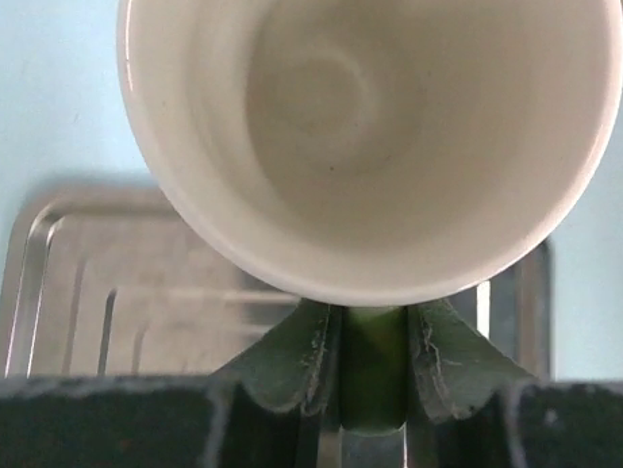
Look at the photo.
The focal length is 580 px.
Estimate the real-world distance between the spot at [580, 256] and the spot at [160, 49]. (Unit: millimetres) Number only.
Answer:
336
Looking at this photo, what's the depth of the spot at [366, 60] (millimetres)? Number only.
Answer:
144
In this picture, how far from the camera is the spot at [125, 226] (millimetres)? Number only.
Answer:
404
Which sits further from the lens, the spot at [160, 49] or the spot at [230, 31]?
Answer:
spot at [230, 31]
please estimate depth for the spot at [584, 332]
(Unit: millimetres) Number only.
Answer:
357
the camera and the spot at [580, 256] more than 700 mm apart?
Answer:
No.
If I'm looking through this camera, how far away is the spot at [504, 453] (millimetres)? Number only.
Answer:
31
